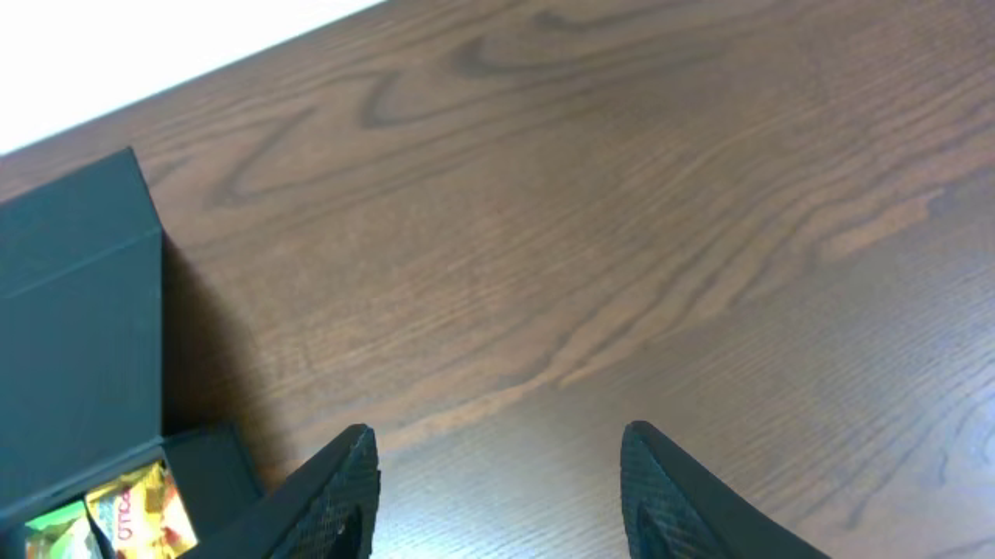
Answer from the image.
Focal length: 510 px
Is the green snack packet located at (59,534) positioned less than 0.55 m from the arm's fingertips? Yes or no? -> yes
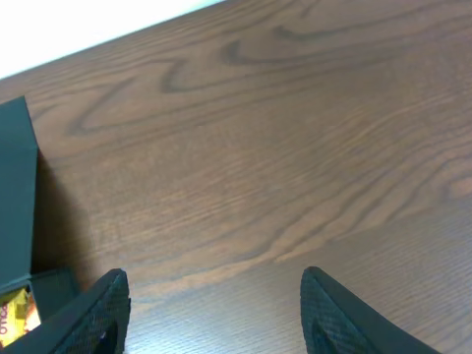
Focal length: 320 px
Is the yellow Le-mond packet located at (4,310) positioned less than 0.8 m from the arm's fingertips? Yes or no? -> yes
